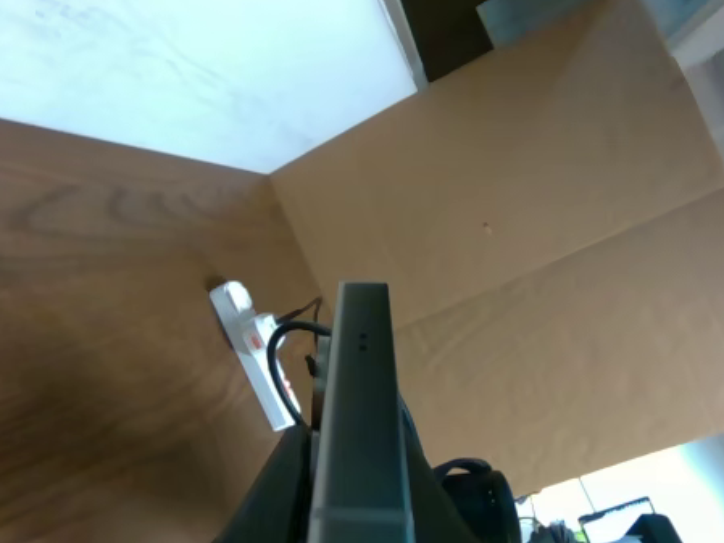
(1) What is the distance between the socket seen at (252,353) and pixel (611,219), measured point to point, in m? A rough figure will do. Reply in plain English.
Solution: Pixel (611,219) lies at a distance from the socket seen at (252,353) of about 0.68 m.
(2) Along the viewing direction, how far away is pixel (611,219), in m? A rough figure will do. Reply in plain English.
Solution: From the lens, pixel (611,219) is about 0.94 m away.
(3) From pixel (250,426), how far is pixel (208,99), in m? A rough figure will do. Reply in plain English.
Solution: From pixel (250,426) to pixel (208,99) it is 0.41 m.
(4) The socket seen at (252,353) — depth, in m? A rough figure will do. Reply in plain English.
Solution: As far as I can tell, the socket seen at (252,353) is 0.67 m from the camera.
(5) Pixel (208,99) nearer to the lens than pixel (421,202)? Write 1 for yes and 0 for no.
Solution: 1
(6) how far away is pixel (590,244) from the camera in this shot
Report lengths in m. A rough figure will do. Reply in plain English.
Solution: Looking through the camera, pixel (590,244) is about 0.96 m away.
(7) Where along the depth axis is pixel (439,261), counting from the camera, in m? A rough figure will do. Reply in plain English.
Solution: The distance from the camera to pixel (439,261) is 1.04 m.
(8) What is the distance between the camera and pixel (249,65), in m? A rough figure will do. Reply in plain English.
Solution: In camera coordinates, pixel (249,65) has a depth of 0.61 m.
